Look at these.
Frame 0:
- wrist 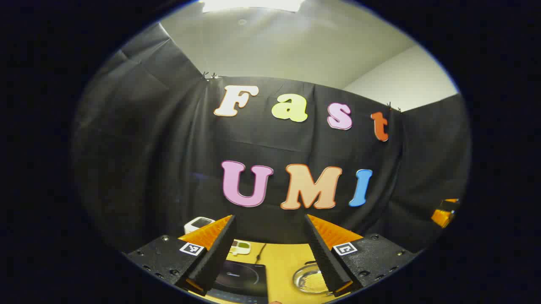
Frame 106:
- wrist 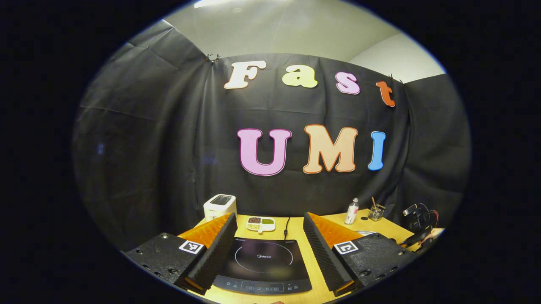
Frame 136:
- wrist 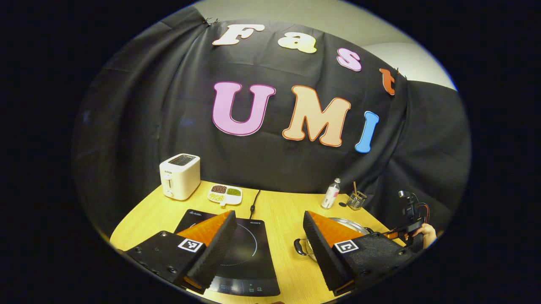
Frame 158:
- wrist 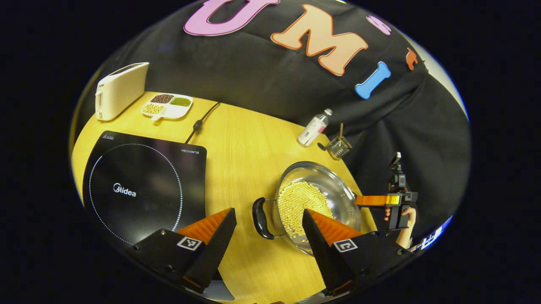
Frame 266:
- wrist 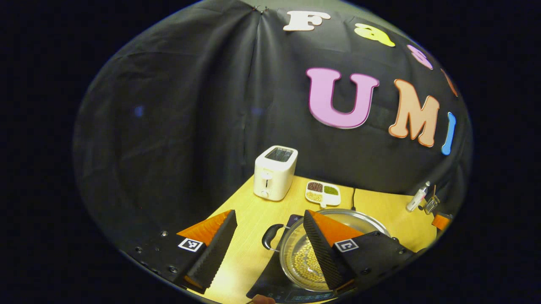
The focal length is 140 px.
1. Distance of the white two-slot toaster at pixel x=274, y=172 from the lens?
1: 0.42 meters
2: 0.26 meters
1
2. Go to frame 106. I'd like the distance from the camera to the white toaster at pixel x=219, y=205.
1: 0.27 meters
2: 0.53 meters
2
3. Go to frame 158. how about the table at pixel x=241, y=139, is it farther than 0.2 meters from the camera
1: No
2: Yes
2
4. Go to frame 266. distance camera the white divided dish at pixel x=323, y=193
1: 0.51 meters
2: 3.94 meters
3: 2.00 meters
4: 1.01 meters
1
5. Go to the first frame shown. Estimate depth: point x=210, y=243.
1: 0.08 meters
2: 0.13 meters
1
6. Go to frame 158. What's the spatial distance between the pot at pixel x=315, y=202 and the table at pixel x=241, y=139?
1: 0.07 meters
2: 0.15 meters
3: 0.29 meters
3
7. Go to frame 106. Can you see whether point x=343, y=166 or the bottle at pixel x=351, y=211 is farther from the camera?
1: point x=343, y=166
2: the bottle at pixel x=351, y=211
1
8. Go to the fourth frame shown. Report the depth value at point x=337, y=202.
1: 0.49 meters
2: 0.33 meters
2
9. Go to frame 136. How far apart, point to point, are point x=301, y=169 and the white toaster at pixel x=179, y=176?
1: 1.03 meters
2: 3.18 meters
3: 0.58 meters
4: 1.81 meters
3
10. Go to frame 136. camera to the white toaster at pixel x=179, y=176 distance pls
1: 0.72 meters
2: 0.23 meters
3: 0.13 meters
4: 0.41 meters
4
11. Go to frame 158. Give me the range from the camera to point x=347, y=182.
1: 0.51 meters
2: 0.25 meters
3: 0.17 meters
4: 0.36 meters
1
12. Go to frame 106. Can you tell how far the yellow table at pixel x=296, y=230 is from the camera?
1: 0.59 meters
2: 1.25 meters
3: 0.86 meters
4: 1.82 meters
1
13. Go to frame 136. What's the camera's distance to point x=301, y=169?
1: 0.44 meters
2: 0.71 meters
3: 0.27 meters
2
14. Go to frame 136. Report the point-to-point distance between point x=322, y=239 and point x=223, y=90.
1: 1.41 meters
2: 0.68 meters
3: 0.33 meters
2
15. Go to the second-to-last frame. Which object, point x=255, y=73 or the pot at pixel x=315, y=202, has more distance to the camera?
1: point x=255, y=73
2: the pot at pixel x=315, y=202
1
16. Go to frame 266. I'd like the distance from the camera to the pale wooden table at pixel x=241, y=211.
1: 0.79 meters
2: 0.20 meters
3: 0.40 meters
3
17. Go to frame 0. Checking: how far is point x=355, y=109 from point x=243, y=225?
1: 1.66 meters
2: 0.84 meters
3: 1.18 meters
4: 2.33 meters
3
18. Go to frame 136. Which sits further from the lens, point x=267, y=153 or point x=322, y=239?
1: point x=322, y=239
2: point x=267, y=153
2
